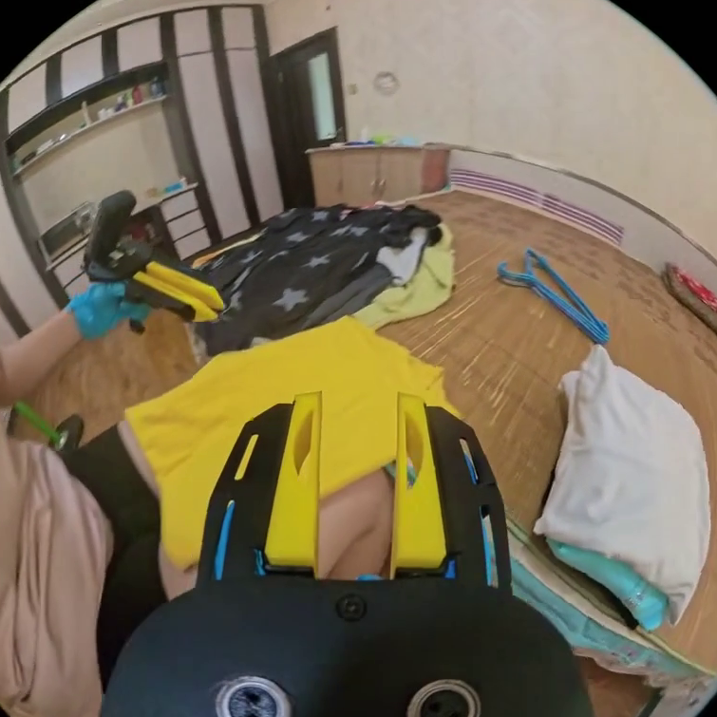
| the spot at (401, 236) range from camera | 64.2 centimetres |
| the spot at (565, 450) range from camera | 24.1 centimetres |
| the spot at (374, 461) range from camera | 27.2 centimetres |
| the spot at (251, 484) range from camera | 6.9 centimetres |
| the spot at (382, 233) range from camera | 66.5 centimetres |
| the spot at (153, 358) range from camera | 138.6 centimetres |
